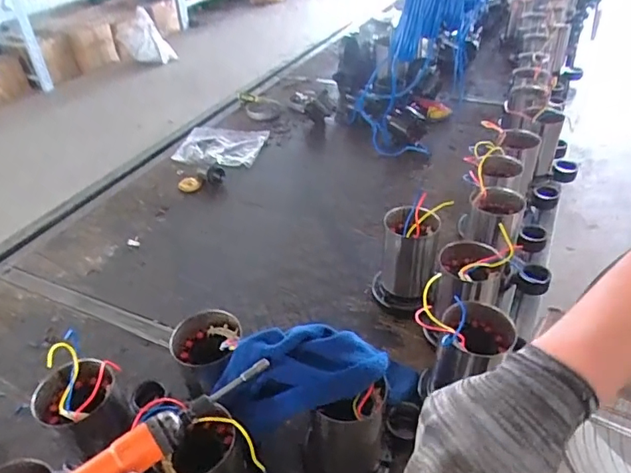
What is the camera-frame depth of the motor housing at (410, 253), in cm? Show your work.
Edges: (413, 206), (394, 313)
Physical size across the line of sight: about 19.3 cm
Apparent size = sqrt((413 - 394)^2 + (313 - 206)^2) = 109 px
Focal length: about 490 px
Depth = focal length * physical size / apparent size = 490 * 19.3 / 109 = 86.8 cm
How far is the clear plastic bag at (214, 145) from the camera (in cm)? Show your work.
Edges: (171, 158), (269, 132)
Physical size across the line of sight: about 29.6 cm
Apparent size = sqrt((269 - 171)^2 + (158 - 132)^2) = 101 px
Depth = focal length * physical size / apparent size = 490 * 29.6 / 101 = 143.6 cm
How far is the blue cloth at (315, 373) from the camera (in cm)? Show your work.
Edges: (230, 413), (411, 368)
Physical size across the line of sight: about 22.4 cm
Apparent size = sqrt((411 - 230)^2 + (413 - 368)^2) = 187 px
Depth = focal length * physical size / apparent size = 490 * 22.4 / 187 = 58.7 cm
